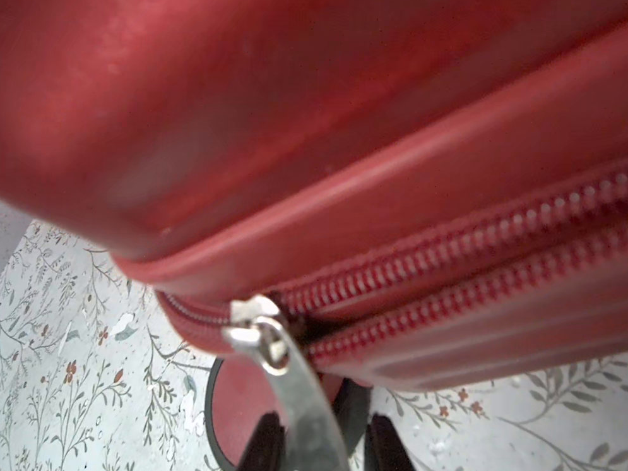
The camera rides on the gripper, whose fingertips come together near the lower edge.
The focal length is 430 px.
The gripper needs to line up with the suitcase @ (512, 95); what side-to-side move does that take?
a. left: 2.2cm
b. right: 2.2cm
b. right: 2.2cm
